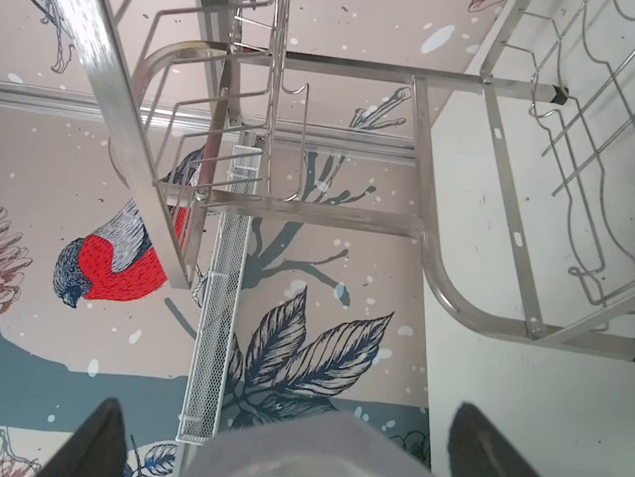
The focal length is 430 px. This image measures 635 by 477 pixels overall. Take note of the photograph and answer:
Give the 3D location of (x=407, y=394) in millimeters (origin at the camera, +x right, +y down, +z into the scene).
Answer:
(149, 239, 783)

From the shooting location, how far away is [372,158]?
0.92 m

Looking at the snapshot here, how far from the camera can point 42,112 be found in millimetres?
854

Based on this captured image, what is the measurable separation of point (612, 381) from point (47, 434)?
2.464ft

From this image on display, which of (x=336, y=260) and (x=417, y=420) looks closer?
(x=417, y=420)

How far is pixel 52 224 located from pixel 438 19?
759 millimetres

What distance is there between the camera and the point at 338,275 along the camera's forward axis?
2.734 ft

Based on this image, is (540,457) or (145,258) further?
(145,258)

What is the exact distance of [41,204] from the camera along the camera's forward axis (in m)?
0.80

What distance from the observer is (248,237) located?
2.654ft

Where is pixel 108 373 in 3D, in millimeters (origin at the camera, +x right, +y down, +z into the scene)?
(-348, 205, 733)

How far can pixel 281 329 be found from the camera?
792 mm

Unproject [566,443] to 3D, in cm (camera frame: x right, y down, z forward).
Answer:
(20.7, 15.6, 40.1)

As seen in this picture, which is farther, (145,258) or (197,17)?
(145,258)

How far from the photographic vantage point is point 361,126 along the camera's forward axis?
88.3 centimetres

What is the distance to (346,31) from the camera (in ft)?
2.21

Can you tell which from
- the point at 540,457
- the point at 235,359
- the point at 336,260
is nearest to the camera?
the point at 540,457

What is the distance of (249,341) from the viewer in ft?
2.56

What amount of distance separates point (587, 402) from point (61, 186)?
86.5cm

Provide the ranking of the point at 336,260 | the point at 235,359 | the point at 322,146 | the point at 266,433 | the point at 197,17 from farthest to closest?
1. the point at 322,146
2. the point at 336,260
3. the point at 235,359
4. the point at 197,17
5. the point at 266,433

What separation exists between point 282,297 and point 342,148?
0.32 metres

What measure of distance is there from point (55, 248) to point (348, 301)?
0.55 metres

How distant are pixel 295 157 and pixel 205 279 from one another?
0.30 metres
